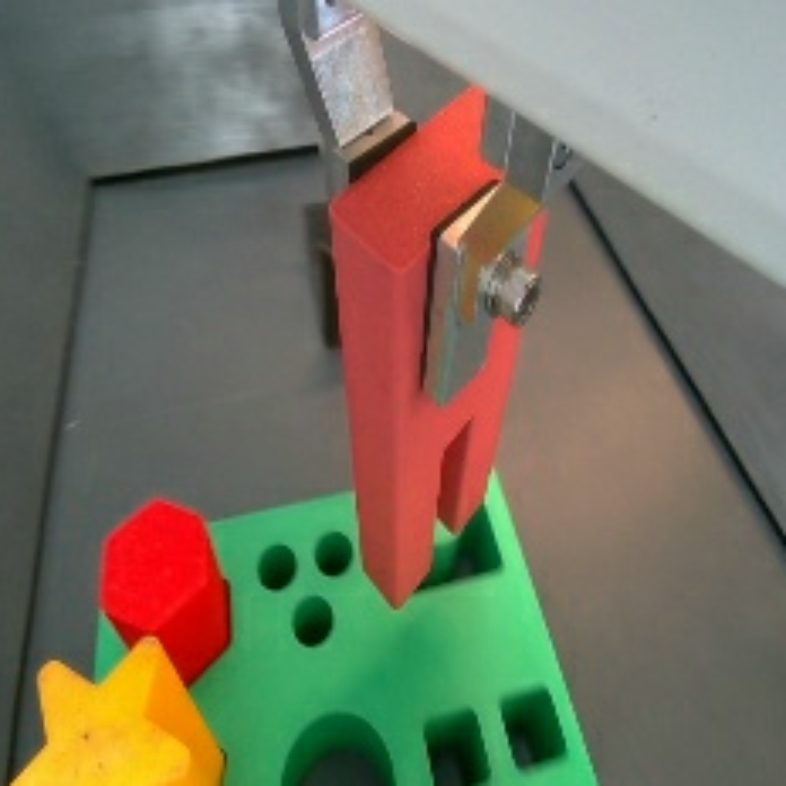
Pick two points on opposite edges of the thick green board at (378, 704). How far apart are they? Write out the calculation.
Physical size ≈ 16.5 cm
Endpoints: (229, 750), (553, 651)
Apparent size = √((553 - 229)² + (750 - 651)²) = 339 px
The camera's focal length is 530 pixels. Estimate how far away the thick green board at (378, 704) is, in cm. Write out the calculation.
Depth = focal length · physical size / apparent size = 530 · 16.5 / 339 = 25.8 cm
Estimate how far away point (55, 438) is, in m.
0.390
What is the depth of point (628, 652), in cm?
32.6
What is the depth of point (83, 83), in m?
0.528
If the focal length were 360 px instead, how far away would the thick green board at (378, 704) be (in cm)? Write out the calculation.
Depth = focal length · physical size / apparent size = 360 · 16.5 / 339 = 17.5 cm
